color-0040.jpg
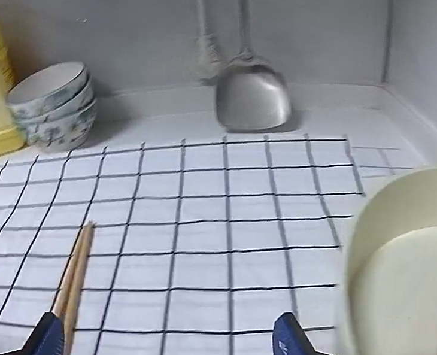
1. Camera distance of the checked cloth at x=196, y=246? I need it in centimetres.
30.7
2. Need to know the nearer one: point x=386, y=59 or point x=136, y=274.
point x=136, y=274
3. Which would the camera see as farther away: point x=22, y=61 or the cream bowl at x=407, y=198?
point x=22, y=61
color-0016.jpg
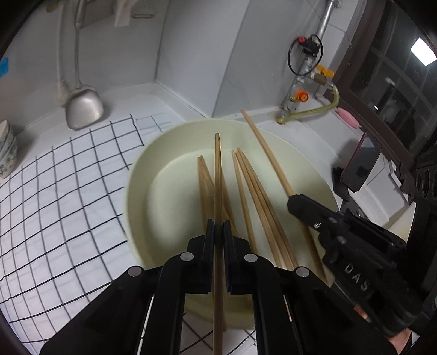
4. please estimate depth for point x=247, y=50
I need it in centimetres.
23.1
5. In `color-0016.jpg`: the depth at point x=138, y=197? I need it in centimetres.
17.5
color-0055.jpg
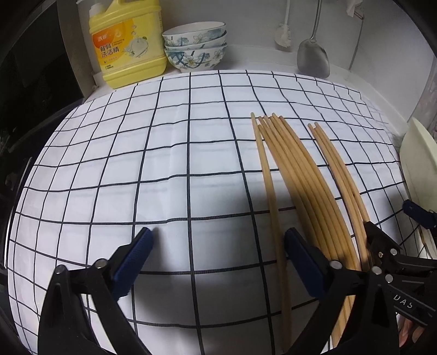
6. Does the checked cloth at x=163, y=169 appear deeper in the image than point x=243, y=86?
Nope
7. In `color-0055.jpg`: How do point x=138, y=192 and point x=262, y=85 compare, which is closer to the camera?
point x=138, y=192
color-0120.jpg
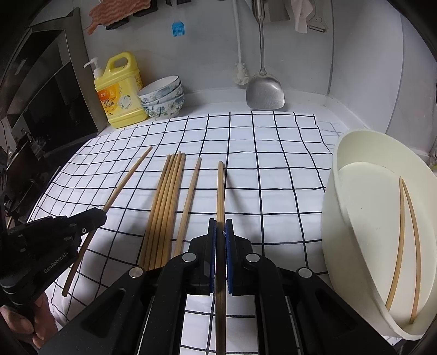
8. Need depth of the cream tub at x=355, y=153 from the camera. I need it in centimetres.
18.6
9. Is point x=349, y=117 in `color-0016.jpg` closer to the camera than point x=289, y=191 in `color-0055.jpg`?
Nope
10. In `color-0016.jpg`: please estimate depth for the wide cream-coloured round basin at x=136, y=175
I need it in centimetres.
16.8
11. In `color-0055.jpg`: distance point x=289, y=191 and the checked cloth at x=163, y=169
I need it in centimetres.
11.2
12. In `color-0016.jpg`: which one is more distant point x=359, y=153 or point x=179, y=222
point x=359, y=153
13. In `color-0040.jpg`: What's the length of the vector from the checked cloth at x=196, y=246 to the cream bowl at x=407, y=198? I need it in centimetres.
17.8
